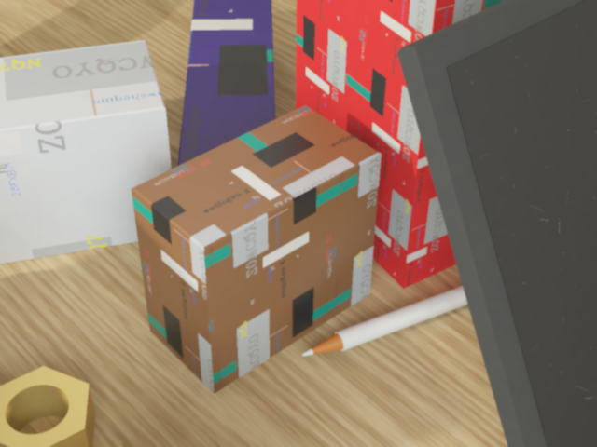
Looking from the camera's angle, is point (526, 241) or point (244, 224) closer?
point (526, 241)

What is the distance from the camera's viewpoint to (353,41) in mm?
420

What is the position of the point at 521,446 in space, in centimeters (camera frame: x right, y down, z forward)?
(7.0, 7.0, 30.1)

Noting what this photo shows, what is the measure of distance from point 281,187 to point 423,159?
67 mm

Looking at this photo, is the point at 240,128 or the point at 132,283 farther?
the point at 240,128

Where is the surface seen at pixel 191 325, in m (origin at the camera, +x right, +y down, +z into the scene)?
(-0.044, 0.042, 0.395)

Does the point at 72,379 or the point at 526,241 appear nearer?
the point at 526,241

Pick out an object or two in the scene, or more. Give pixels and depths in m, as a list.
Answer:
- box [256,243]: 0.374 m

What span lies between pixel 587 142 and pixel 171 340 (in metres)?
0.203

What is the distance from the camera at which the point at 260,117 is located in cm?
49.9

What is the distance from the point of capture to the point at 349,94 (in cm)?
43.8

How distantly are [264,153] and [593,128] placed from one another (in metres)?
0.143

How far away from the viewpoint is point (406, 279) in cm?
45.5

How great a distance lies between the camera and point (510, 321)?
0.292 m

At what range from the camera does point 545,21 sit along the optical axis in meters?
0.290

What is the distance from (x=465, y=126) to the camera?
0.899 ft

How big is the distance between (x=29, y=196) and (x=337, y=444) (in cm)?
18.4

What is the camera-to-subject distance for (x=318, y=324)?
43.7 cm
